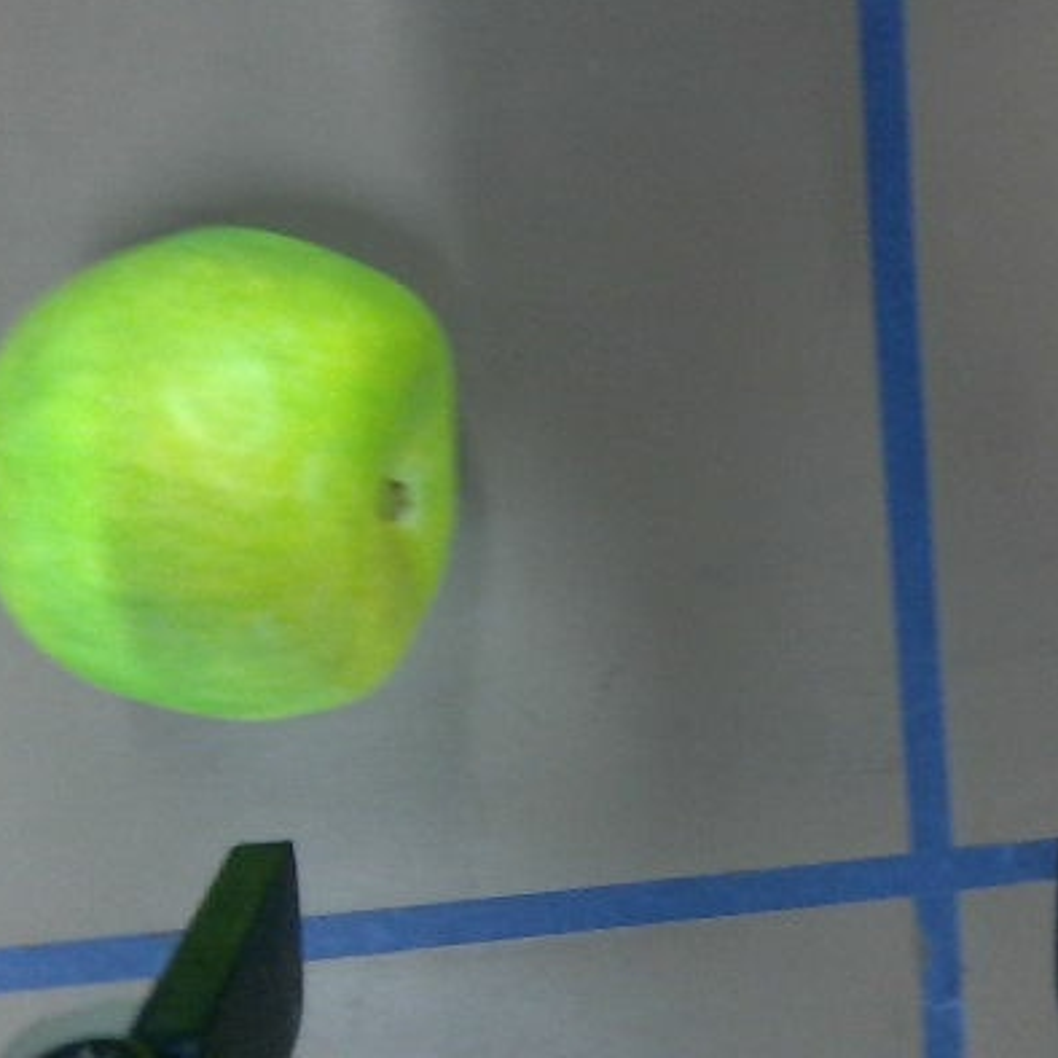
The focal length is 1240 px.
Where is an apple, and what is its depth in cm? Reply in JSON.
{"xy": [146, 500], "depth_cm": 19.5}
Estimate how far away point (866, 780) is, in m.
0.274
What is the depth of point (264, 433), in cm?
19.5
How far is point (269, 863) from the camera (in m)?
0.138
